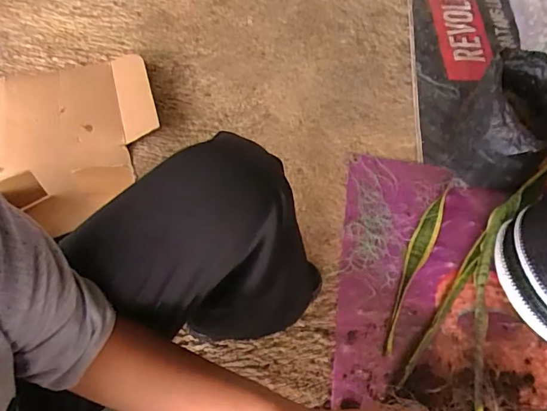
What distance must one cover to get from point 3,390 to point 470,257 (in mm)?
756

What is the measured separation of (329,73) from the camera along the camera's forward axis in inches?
40.81

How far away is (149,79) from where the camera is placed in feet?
3.194

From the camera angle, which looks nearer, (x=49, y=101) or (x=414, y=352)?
(x=414, y=352)

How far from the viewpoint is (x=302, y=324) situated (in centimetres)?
76.1

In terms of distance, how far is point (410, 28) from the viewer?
1.110 meters

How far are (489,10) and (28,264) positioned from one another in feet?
3.976

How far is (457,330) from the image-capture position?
0.770 metres

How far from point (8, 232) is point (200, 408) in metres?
0.192

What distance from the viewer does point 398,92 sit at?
1.019m

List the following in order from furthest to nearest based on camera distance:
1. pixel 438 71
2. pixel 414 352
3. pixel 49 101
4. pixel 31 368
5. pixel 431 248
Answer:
pixel 438 71 > pixel 49 101 > pixel 431 248 > pixel 414 352 > pixel 31 368

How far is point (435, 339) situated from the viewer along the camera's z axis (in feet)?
2.473

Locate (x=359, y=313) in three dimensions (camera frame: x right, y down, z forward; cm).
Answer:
(14.8, 18.6, 77.3)

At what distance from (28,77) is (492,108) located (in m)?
0.955

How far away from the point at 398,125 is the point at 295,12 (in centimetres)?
40.7

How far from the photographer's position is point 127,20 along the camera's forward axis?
108.6 cm

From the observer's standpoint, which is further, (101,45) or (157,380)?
(101,45)

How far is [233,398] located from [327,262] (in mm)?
493

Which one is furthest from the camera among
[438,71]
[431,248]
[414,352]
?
[438,71]

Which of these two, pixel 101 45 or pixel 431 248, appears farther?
pixel 101 45

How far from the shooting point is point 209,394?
0.350m

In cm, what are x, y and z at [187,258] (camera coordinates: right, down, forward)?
(-7.1, 4.4, 37.0)

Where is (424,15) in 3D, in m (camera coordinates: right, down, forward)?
(0.380, -0.480, 1.128)
